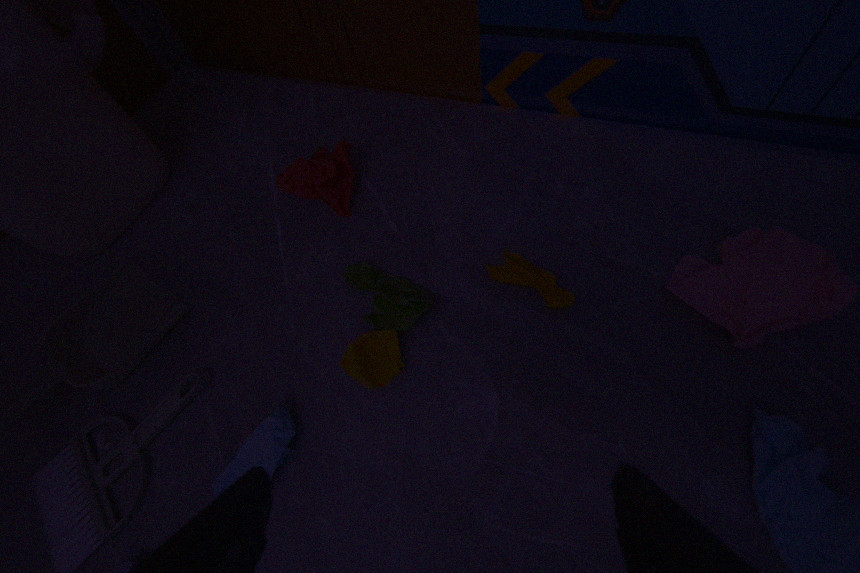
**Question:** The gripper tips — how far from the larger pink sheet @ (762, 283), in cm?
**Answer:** 31.5 centimeters

